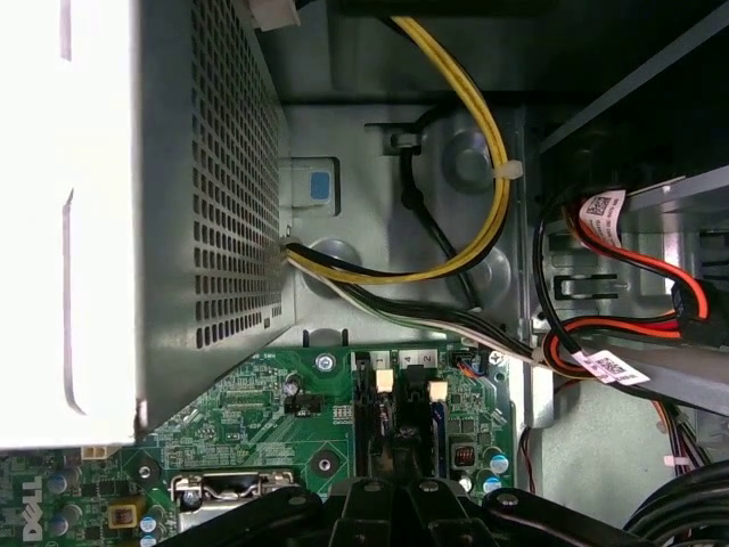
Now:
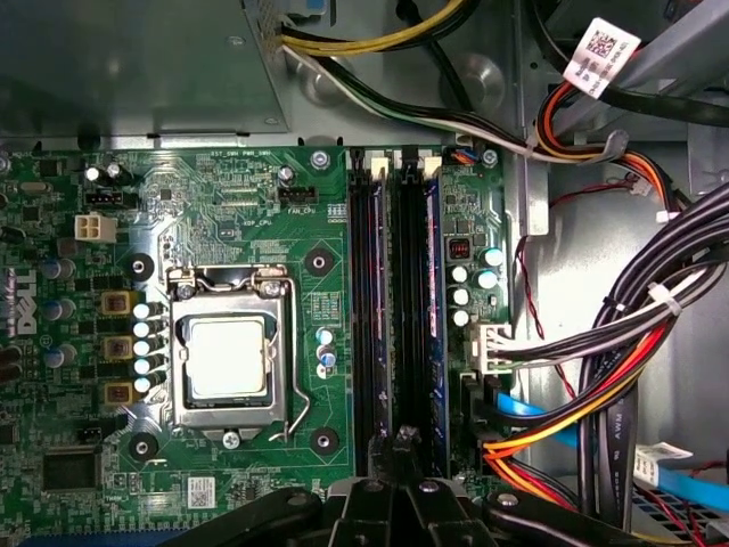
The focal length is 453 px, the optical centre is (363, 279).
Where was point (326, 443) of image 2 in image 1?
out of view
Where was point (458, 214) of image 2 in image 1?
[463, 413]
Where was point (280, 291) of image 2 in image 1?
hidden
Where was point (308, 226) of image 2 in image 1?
[313, 428]
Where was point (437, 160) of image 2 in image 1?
[443, 385]
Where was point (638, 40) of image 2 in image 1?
[647, 378]
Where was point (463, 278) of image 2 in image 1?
[467, 487]
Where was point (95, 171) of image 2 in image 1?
hidden
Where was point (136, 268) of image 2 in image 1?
[142, 473]
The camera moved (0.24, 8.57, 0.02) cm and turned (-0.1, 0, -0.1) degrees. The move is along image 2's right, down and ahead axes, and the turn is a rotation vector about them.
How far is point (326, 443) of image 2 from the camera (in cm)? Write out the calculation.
In image 1: out of view, so can't triangulate
Estimated depth ≈ 19.0 cm
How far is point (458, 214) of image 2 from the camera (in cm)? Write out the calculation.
In image 1: (463, 413)
Lens distortion: small
Corrected for the turn = (463, 413) rotated by (0.1, 0, 0.1) degrees = (463, 412)
Shift in y = 412 − 214 = 198 px
Pixels from centre = 412 − 279 = 133 px
Depth = (focal length × move down − pixels from centre × move ahead) ÷ shift = (453 × 8.57 − 133 × 0.02) ÷ 198 = (3882.21 − 2.66) ÷ 198 = 3879.55 ÷ 198 = 19.6 cm
